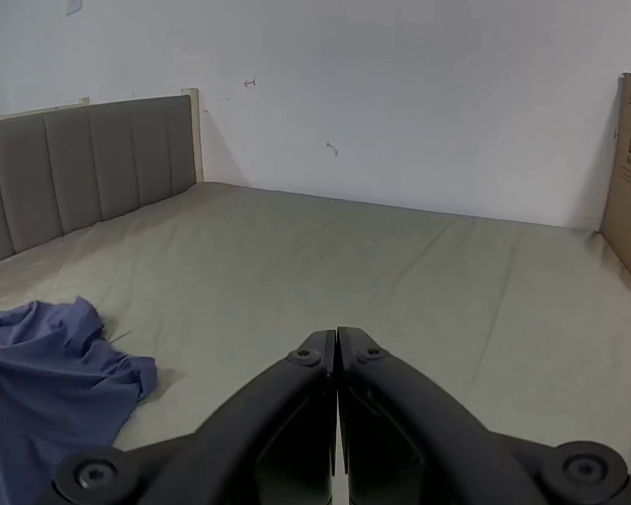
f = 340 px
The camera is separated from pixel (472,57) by 80.7 cm.
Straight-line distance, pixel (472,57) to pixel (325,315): 81.7 cm.
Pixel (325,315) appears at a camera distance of 58.9 cm.
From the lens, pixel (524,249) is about 77.2 cm away.
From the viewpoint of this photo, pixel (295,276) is 70.3 cm away.
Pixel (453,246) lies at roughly 80.9 cm from the camera.
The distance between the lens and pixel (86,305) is 51.9 cm.
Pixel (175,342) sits 51.7 cm from the camera.
